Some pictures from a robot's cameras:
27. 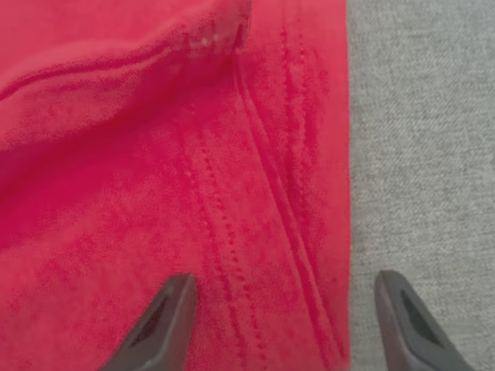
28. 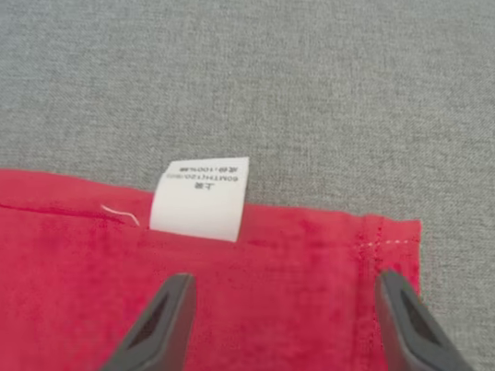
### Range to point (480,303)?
It's 0.134 metres away.

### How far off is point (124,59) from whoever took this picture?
I'd say 0.189 metres.

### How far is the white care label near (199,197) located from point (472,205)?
I get 0.095 metres.

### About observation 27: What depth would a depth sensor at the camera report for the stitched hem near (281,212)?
0.118 metres, roughly.

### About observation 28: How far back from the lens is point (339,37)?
Close to 0.198 metres.

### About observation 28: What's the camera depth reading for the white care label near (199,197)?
Maybe 0.144 metres.

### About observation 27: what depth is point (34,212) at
Roughly 0.126 metres.

